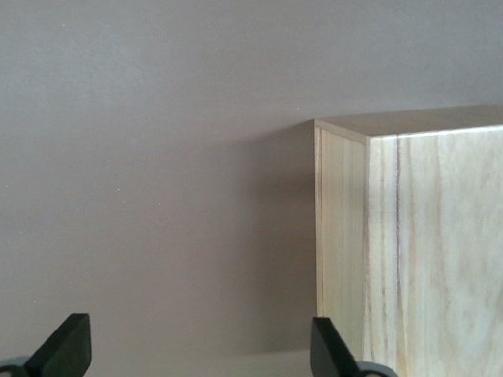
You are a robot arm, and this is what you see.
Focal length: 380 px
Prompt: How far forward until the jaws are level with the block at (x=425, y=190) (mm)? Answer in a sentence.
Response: The forward offset of the block at (x=425, y=190) from the gripper's fingertips along the gripper's pointing direction is 222 mm.

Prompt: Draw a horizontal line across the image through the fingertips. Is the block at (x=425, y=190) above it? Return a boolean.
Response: True.

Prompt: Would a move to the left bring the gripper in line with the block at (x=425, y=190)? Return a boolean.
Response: False

